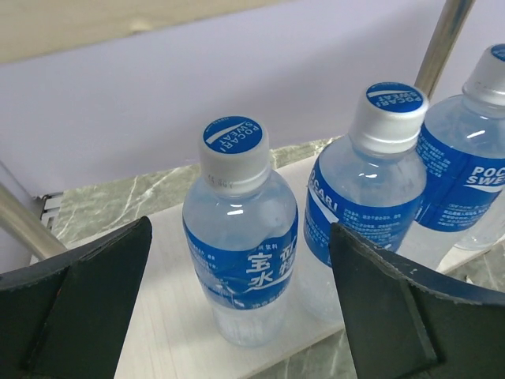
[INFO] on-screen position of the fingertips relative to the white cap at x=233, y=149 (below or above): Below.
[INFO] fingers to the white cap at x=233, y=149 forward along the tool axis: 1 centimeter.
